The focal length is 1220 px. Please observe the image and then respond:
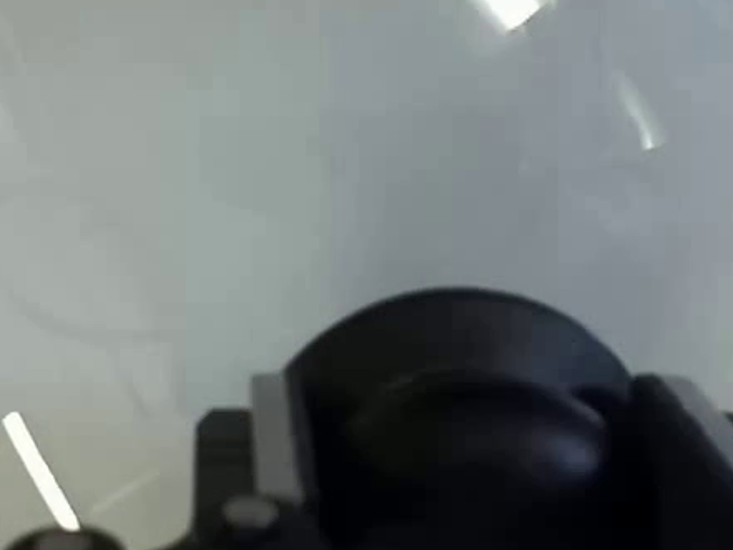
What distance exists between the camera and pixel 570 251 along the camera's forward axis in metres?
0.207

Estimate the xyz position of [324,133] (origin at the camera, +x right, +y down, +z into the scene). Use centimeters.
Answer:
(-0.7, -2.3, 19.8)

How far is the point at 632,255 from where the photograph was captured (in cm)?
20.8

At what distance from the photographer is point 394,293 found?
0.204 m

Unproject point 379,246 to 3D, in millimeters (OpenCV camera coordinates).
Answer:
(2, -5, 203)

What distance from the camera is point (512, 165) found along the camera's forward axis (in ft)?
0.666

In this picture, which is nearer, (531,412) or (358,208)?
(531,412)

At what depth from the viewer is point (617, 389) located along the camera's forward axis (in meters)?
0.163

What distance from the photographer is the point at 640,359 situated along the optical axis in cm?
21.2

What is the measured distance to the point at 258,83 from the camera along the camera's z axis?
195 millimetres

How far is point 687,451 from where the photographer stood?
15.5 cm

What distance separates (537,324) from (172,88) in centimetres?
7.1

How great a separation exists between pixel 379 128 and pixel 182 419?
0.059 meters

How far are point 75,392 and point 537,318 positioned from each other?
0.082 m

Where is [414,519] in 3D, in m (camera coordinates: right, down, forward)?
(0.006, 0.029, 0.147)

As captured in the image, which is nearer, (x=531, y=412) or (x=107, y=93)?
(x=531, y=412)

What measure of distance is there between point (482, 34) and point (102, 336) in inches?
3.13

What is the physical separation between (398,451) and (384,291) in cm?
5.9

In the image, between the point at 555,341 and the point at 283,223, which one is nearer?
the point at 555,341

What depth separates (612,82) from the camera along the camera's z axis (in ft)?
0.660

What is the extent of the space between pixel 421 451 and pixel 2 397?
0.289 ft
